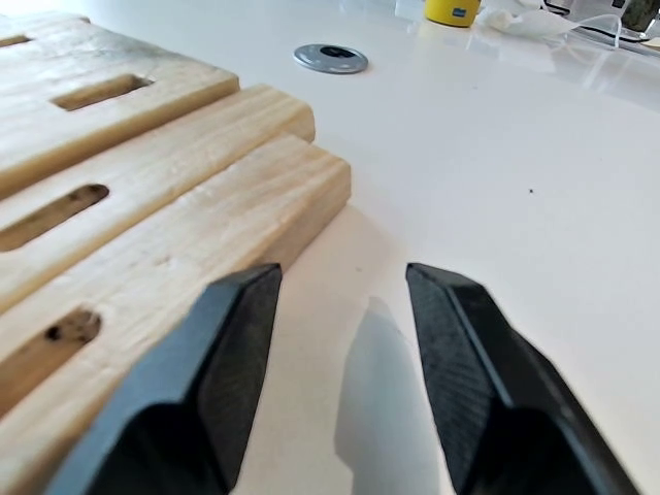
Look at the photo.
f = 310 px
Is the point at (304,396) less than 50 mm away from where the picture was taken? Reply YES or NO.
Answer: NO
How far away does the point at (335,345) sit from the point where this was shot? (Unit: mm) Just the number.
Answer: 97
How far away from the viewer does the point at (303,60) sit? (Unit: mm) Just the number.
Answer: 244
delta depth the point at (124,106) vs the point at (415,404)? (Unit: mm) Just the number.
Answer: 34
Seen from the camera, which is farther off, the point at (351,76) or the point at (63,335)?
Answer: point at (351,76)
